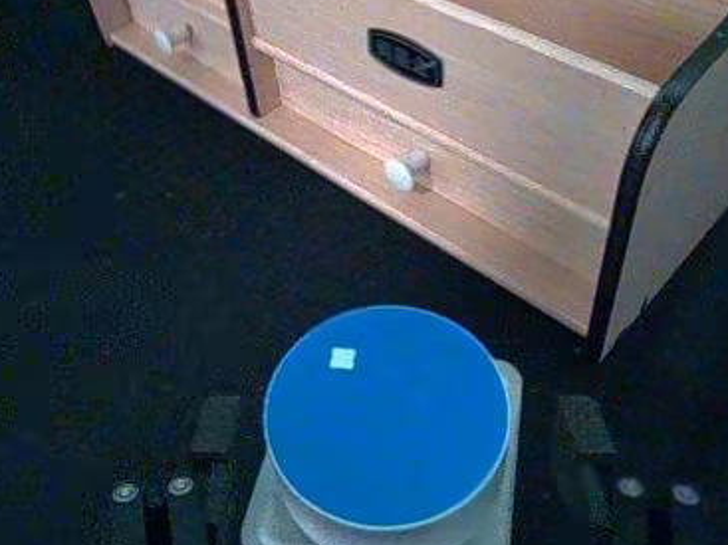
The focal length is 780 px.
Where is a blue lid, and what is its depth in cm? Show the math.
Location: (387, 403)
Edges: (264, 418), (508, 418)
Size in the image = 508 − 264 = 244 px
Real size ≈ 5.1 cm
Depth = focal length × real size / size in the image = 780 × 5.1 / 244 = 16.3 cm
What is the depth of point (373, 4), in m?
0.240
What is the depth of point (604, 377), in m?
0.232
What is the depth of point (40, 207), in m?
0.304
